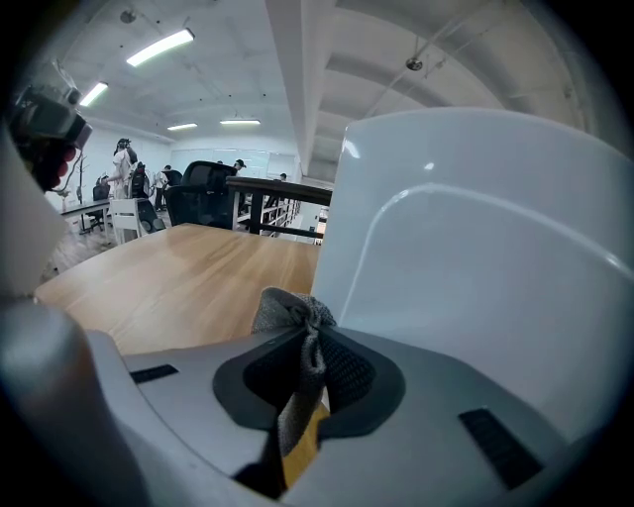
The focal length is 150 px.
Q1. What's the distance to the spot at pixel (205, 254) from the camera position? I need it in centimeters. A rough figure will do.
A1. Close to 40 centimeters.

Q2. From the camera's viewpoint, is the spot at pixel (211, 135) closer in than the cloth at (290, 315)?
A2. No

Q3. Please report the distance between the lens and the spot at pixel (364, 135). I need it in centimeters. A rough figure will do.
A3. I'd say 7 centimeters.

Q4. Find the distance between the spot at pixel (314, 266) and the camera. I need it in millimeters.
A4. Its depth is about 481 millimeters.

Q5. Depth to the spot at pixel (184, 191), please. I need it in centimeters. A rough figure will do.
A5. Somewhere near 63 centimeters.

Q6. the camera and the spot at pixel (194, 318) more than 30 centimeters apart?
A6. No

